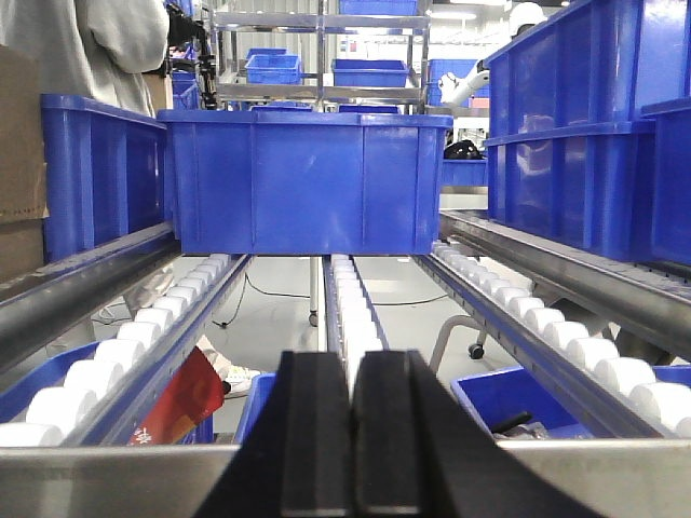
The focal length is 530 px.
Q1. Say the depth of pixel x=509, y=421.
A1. Roughly 111.2 centimeters.

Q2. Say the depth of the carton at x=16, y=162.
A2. Roughly 46.6 centimeters.

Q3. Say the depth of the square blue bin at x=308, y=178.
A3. Roughly 64.8 centimeters.

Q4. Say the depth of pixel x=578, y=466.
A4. Roughly 18.4 centimeters.

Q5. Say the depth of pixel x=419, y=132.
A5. Roughly 65.0 centimeters.

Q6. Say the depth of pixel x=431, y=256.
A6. Roughly 71.4 centimeters.

